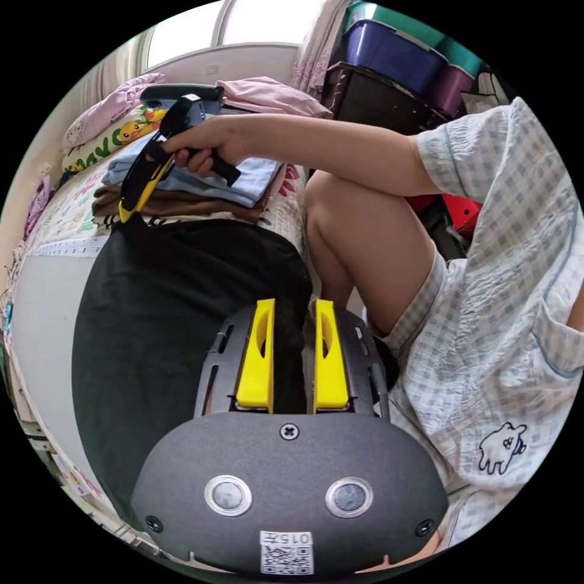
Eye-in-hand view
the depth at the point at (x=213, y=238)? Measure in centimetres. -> The camera is 22.4 centimetres from the point at (x=213, y=238).
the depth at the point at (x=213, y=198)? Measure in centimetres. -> The camera is 24.5 centimetres from the point at (x=213, y=198).
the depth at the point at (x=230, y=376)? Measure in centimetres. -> The camera is 6.8 centimetres from the point at (x=230, y=376).
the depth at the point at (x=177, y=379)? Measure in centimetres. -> The camera is 15.4 centimetres from the point at (x=177, y=379).
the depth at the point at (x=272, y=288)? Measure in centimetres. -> The camera is 23.3 centimetres from the point at (x=272, y=288).
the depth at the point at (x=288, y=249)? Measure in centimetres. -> The camera is 27.3 centimetres from the point at (x=288, y=249).
